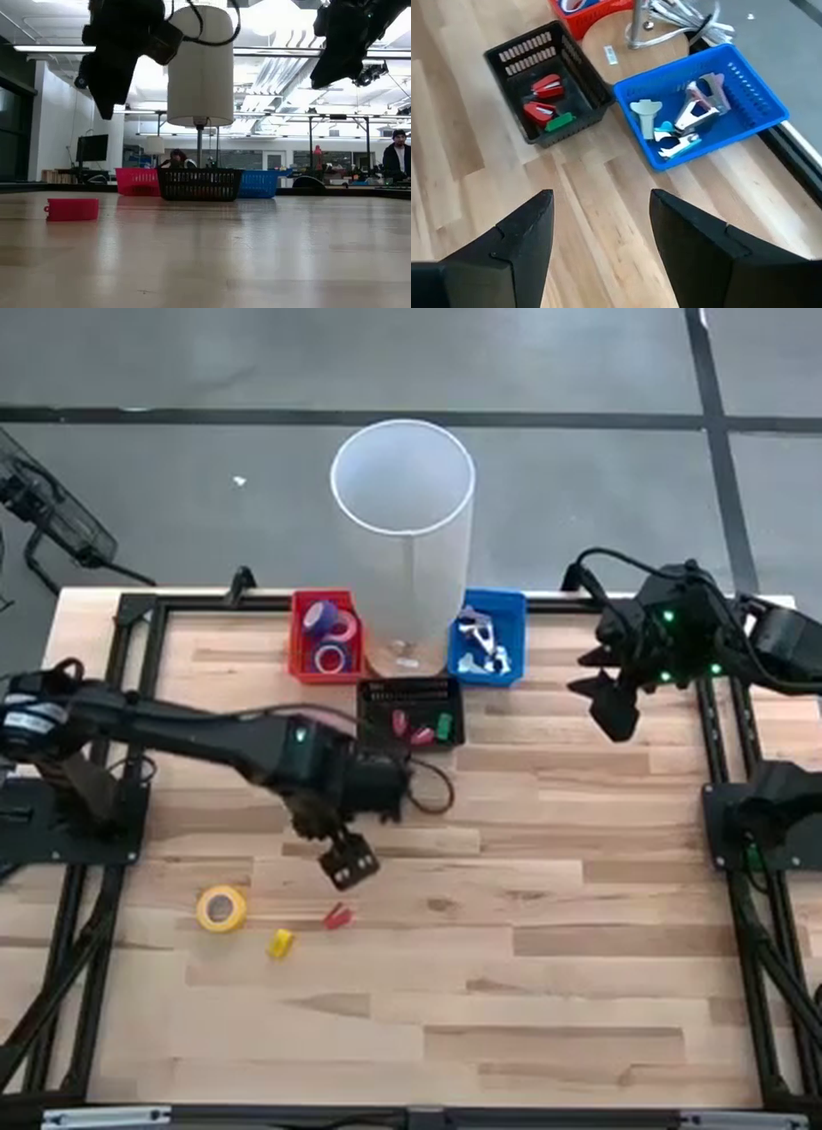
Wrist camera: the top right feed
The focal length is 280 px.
How far apart sideways are the gripper tips and the basket @ [558, 108], and in what direction (cm)?
left 3.9

In the approach direction, what's the distance between the fingertips and the basket @ [558, 108] (cm)? Digits only.
28.2

